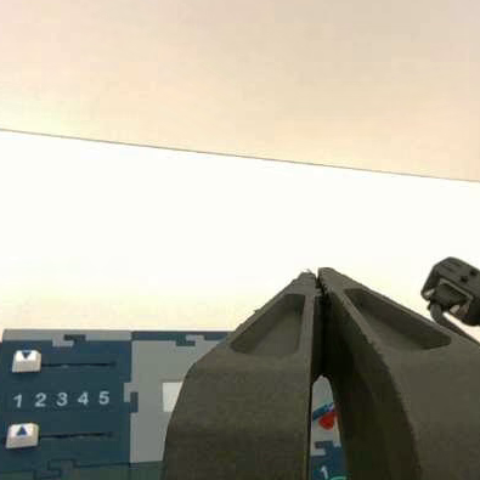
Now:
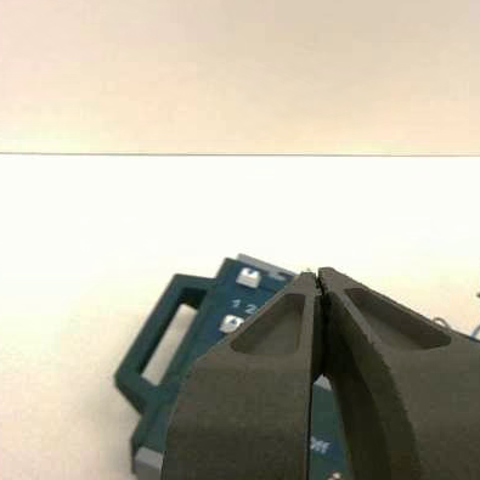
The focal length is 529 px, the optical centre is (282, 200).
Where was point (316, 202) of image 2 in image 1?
[288, 208]
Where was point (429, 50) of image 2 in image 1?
[412, 70]
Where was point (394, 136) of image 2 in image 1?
[370, 151]
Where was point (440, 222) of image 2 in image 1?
[408, 240]
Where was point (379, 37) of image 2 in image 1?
[366, 51]
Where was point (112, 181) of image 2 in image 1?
[83, 167]
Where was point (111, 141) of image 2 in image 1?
[86, 126]
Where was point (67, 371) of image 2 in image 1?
hidden
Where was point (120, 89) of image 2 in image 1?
[102, 74]
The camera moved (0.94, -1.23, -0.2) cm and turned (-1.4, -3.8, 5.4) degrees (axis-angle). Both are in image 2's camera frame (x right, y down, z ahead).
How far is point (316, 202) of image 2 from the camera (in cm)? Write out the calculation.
Match in image 1: (288, 208)
Lens distortion: small
Corrected for the turn = (288, 208) rotated by (1.4, 3.8, -5.4) degrees = (323, 193)
Shift in y = 193 - 202 = -9 px, too small to triangulate
Depth ~ 74.3 cm
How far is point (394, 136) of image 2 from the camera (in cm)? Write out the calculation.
Match in image 1: (370, 151)
Lens distortion: small
Corrected for the turn = (370, 151) rotated by (1.4, 3.8, -5.4) degrees = (401, 127)
Shift in y = 127 - 136 = -9 px, too small to triangulate
Depth ~ 82.0 cm
